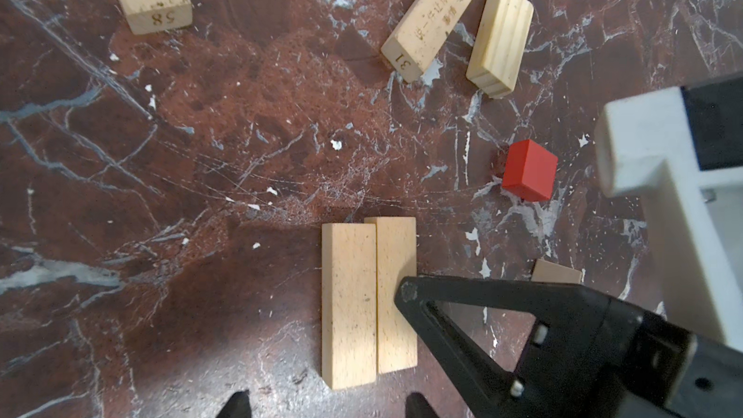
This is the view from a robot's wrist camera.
From which side should air be blown at the red cube at (529, 171) to move it toward the photo's middle, left or right? right
Turning the picture 90 degrees anticlockwise into portrait, which half would hold the pale wedge at (499, 39), the bottom or top? top
From the camera's perspective, should a hand pushing the pale wedge at (499, 39) sideways away from the gripper start on its right or left side? left
If every pixel's x were replaced by width minus x, which side would the red cube at (529, 171) land on, right or left? left
